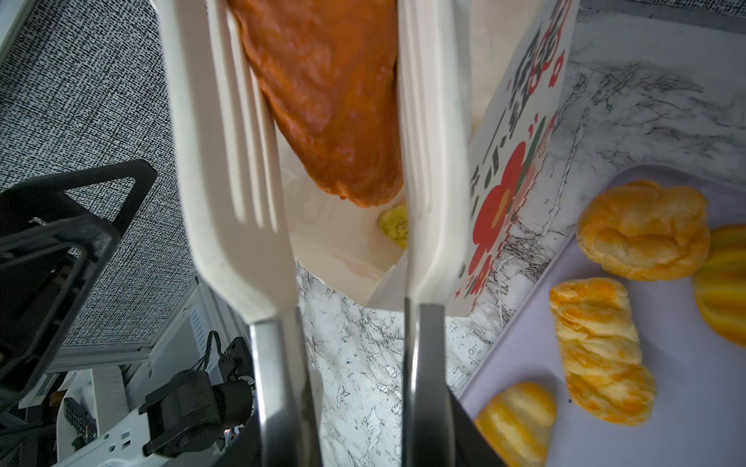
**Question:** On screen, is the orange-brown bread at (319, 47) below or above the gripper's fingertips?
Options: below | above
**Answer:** above

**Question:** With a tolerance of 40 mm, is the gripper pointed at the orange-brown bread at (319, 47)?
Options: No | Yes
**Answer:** No

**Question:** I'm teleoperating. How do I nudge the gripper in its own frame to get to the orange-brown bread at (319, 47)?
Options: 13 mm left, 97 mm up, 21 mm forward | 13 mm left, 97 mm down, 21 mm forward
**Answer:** 13 mm left, 97 mm up, 21 mm forward

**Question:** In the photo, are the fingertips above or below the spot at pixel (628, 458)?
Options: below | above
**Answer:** above

